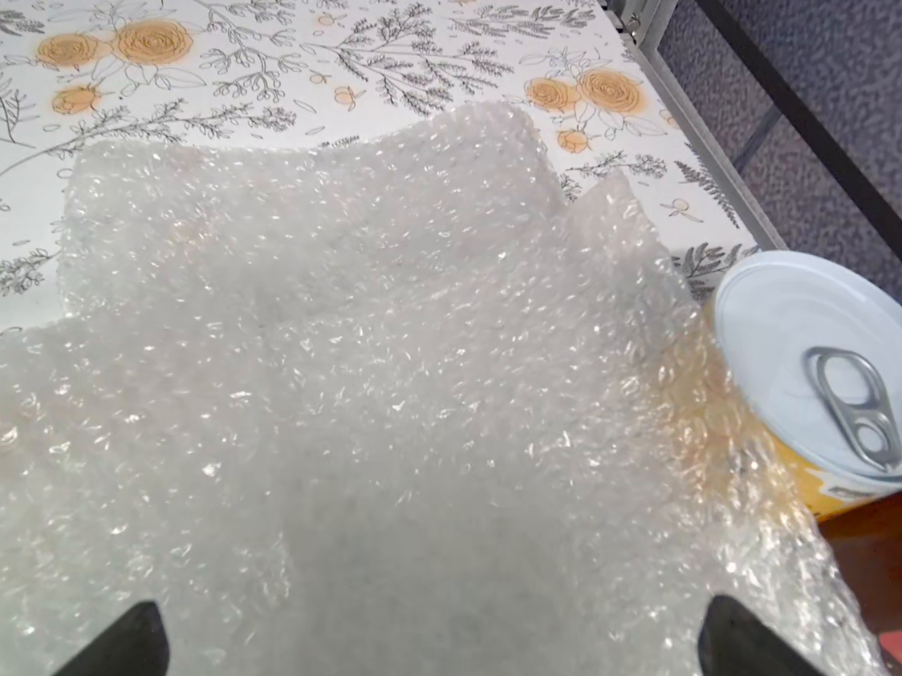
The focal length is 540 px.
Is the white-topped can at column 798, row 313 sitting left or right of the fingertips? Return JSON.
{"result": "right"}
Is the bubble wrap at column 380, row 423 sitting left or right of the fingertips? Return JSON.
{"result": "left"}
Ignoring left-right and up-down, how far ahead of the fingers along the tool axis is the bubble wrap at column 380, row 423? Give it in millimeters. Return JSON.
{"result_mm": 75}
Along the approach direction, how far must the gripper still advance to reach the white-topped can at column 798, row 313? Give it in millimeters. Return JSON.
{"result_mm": 93}
